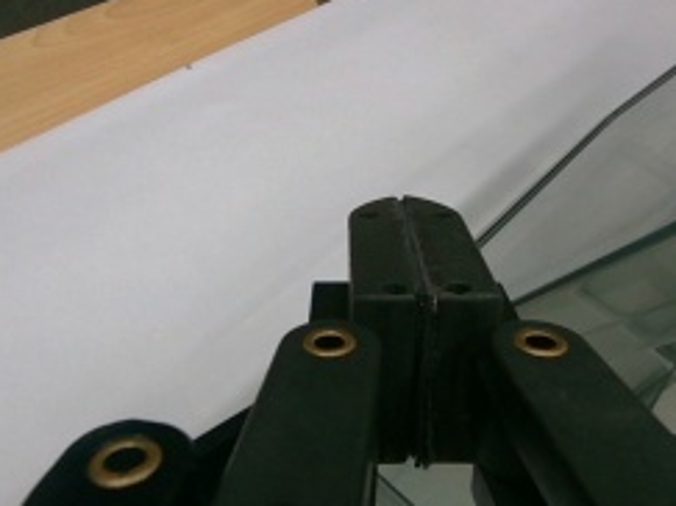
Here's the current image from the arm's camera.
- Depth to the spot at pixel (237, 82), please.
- 32.0 cm
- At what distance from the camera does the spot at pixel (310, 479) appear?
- 5.6 cm
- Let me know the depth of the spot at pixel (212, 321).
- 23.2 cm
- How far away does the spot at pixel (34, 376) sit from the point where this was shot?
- 20.9 cm
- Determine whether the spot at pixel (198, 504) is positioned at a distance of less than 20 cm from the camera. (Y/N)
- Y
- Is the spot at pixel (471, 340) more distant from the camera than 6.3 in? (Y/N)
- N
